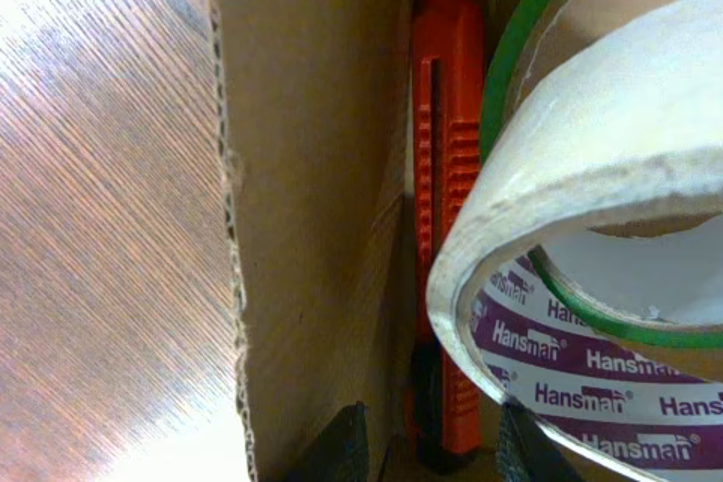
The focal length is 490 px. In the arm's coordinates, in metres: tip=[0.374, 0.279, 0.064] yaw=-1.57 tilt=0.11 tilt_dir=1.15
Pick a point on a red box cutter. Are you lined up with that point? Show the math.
Red box cutter: pixel (447, 24)
Spot straight below the gripper: (457, 277)
Gap right in the image ~ -0.003 m
Gap up in the image ~ 0.075 m
Image right, in the arm's axes = (cos(yaw), sin(yaw)) = (cos(-1.57), sin(-1.57)) = (0.001, -1.000)
Image up, in the arm's axes = (-sin(yaw), cos(yaw)) = (1.000, 0.001)
Move = gap right * image right + gap up * image up = -0.003 * (0.001, -1.000) + 0.075 * (1.000, 0.001) = (0.075, 0.003) m
Target = tip + move = (0.374, 0.279) + (0.075, 0.003) = (0.449, 0.282) m
Length of the move = sqrt(0.075**2 + 0.003**2) = 0.075 m
Lined up (within 0.02 m)? 0.075 >= 0.02, so no
